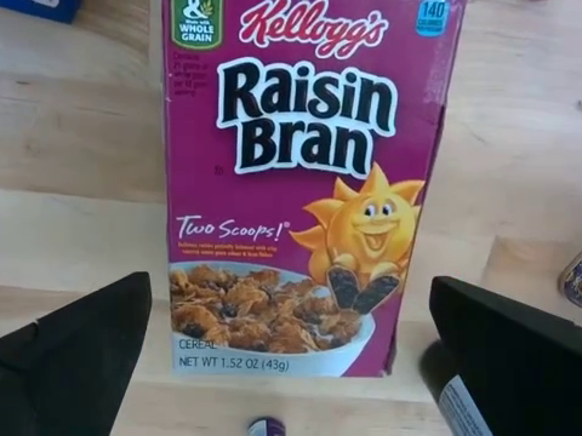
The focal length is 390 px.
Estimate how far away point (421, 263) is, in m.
0.165
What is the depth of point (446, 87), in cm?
10.1
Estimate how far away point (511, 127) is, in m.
0.145
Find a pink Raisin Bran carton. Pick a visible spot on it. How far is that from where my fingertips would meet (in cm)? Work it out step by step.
Where the fingertips would meet: at (293, 290), depth ~ 11.0 cm
Pink Raisin Bran carton: at (306, 79), depth ~ 9.9 cm
Forward = object depth - fingertip depth = 9.9 - 11.0 = -1.1 cm
Right of the fingertips ~ 0.2 cm
Down from the fingertips ~ -5.5 cm
Total distance = sqrt(forward**2 + right**2 + down**2) = sqrt((-1.1)**2 + 0.2**2 + (-5.5)**2) = 5.6 cm
